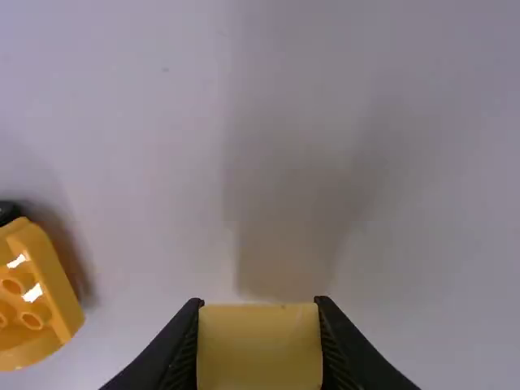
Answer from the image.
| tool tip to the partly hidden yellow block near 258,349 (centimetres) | 1.6 |
